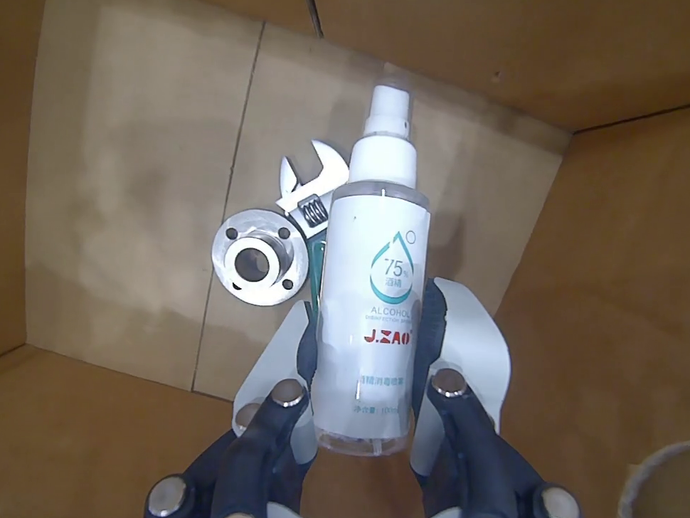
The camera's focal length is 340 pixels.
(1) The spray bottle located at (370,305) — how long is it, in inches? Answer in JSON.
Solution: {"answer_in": 5}
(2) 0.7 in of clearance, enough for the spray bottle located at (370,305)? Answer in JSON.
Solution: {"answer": false}
